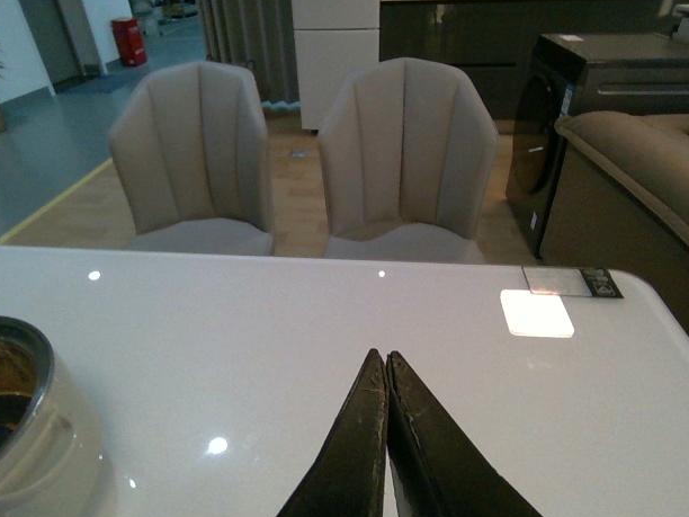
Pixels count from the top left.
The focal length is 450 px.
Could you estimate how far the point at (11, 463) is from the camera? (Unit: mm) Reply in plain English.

Measured from the camera, the point at (11, 463) is 309 mm away.

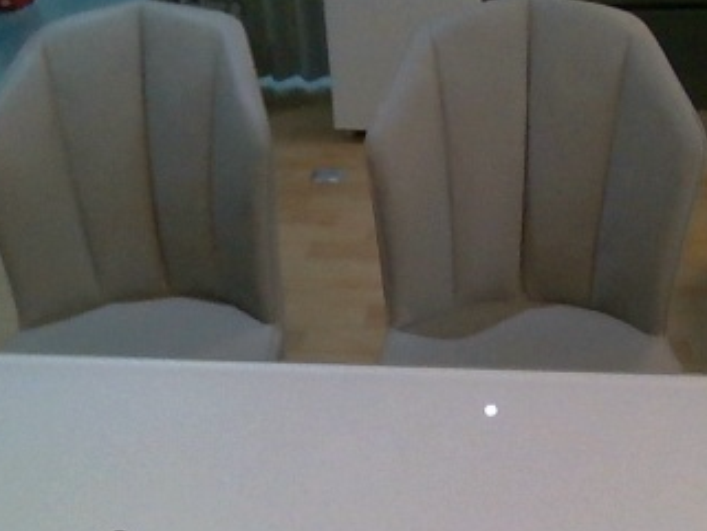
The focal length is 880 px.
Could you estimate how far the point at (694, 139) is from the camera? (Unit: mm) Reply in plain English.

Measured from the camera, the point at (694, 139) is 1077 mm away.

